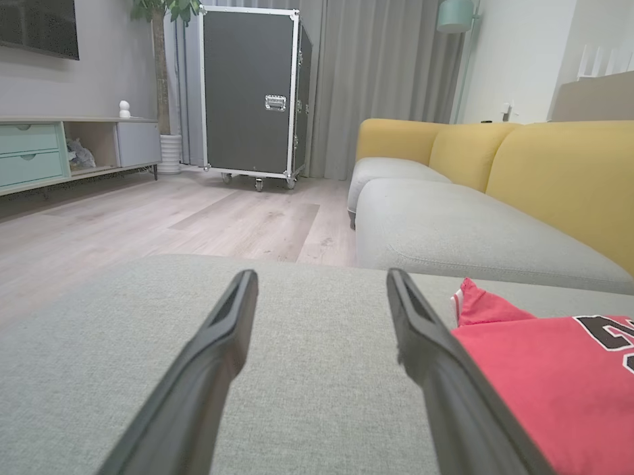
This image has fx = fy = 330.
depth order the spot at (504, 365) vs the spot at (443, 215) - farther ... The spot at (443, 215).
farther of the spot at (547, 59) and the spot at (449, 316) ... The spot at (547, 59).
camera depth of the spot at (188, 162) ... 383.0 cm.
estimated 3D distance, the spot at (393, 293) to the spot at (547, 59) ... 227.9 cm.
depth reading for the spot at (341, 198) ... 281.2 cm.
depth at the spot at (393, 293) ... 9.8 cm.
